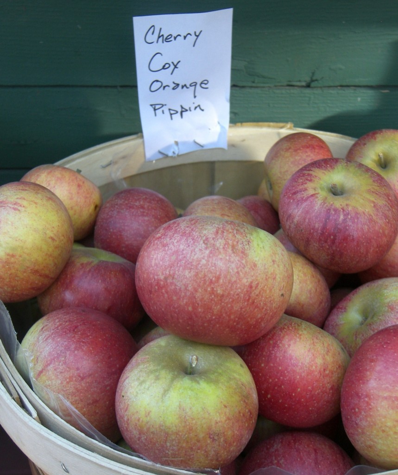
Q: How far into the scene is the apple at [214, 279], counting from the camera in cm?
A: 36.5
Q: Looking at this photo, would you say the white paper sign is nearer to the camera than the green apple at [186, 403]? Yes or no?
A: no
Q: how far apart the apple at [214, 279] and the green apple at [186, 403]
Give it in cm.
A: 6.4
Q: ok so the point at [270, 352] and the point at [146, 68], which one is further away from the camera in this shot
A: point at [146, 68]
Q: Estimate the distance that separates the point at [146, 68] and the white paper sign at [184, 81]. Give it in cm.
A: 3.5
